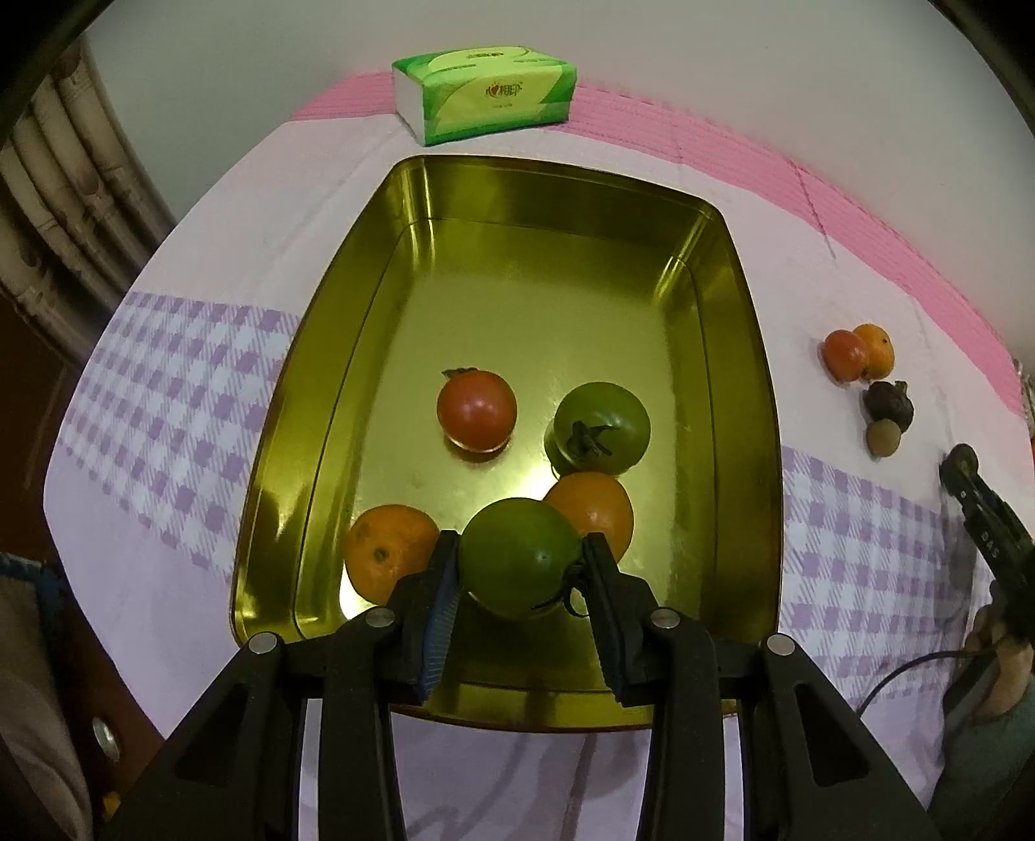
the on-screen vertical direction for getting the gold metal tray seen at [555, 279] to the green tomato seen at [519, 547] is down
toward the green tomato seen at [519, 547], the camera-relative depth direction for the gold metal tray seen at [555, 279]: closer
Measured along the camera's axes, the move that sends the green tomato seen at [519, 547] to where the red tomato seen at [476, 401] is comes to 0.015 metres left, 0.041 metres up and 0.042 metres forward.
